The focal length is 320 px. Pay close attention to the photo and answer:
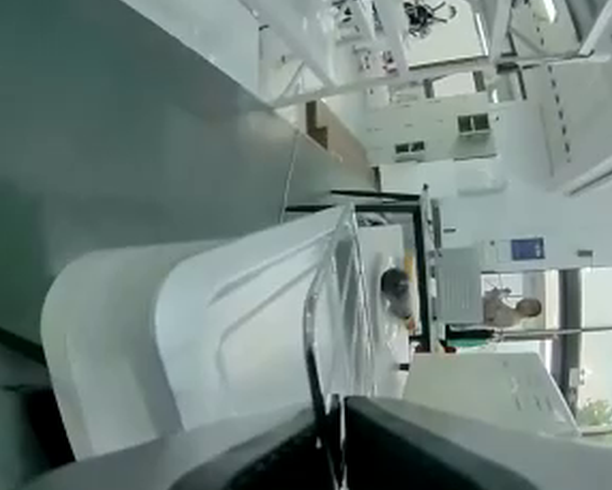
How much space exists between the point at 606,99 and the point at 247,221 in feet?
11.570

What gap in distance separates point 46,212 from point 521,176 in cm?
481.2

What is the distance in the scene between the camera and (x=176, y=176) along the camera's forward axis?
1101 millimetres

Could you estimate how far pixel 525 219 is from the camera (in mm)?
3807

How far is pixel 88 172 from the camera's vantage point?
2.622 ft

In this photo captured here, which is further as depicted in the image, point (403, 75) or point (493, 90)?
point (493, 90)

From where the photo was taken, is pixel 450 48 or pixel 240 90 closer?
pixel 240 90

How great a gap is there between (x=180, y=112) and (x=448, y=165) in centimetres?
392.7

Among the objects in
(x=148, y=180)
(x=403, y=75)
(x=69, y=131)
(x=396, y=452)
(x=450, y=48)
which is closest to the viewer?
(x=396, y=452)

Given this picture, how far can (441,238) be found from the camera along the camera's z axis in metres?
4.244

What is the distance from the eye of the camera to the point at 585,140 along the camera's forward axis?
109.43 inches

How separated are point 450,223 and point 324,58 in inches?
132.22

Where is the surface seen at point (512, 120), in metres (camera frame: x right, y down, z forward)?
(2.860, -1.751, 3.823)

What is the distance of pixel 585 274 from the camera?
3548 mm

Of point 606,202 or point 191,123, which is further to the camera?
point 606,202

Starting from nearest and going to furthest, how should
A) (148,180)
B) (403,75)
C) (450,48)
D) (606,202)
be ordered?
(148,180)
(403,75)
(606,202)
(450,48)

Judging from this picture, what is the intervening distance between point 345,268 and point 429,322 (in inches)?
63.91

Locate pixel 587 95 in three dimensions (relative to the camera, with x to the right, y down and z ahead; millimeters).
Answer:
(3064, -1667, 2612)

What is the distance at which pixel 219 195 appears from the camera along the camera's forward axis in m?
1.305

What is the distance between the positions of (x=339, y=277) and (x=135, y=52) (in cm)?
112.3

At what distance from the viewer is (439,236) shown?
4.254 m

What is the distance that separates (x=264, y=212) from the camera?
1602mm

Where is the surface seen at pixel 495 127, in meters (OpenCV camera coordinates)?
(2.618, -1.656, 3.911)
